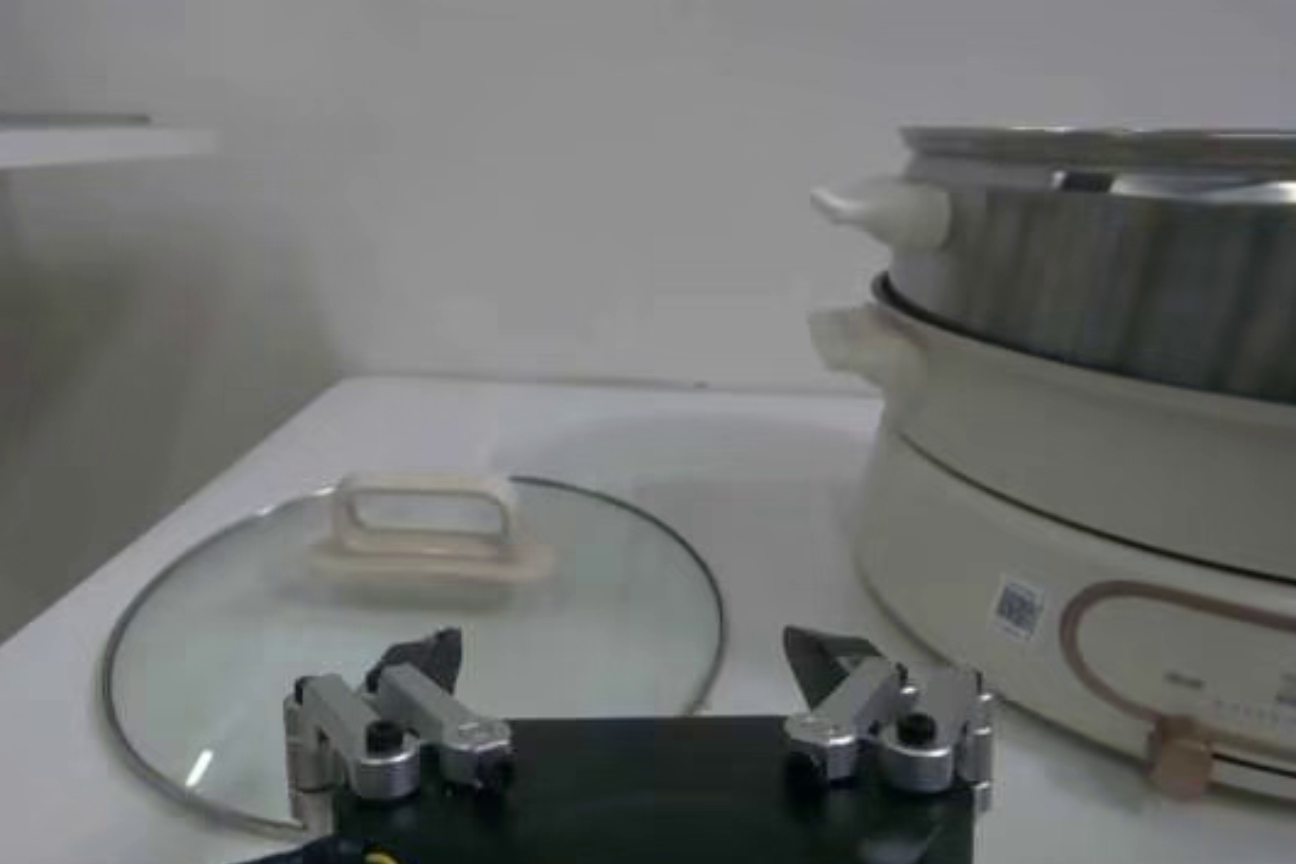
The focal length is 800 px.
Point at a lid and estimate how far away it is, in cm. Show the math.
Location: (394, 557)
Opposite edges: (107, 722), (687, 542)
Size in pixels = √((687 - 107)² + (722 - 542)²) = 607 px
Actual size ≈ 28.6 cm
Depth = focal length · actual size / size in pixels = 800 · 28.6 / 607 = 37.7 cm
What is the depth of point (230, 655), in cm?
35.1
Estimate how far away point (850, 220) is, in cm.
32.9
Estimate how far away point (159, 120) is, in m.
0.67
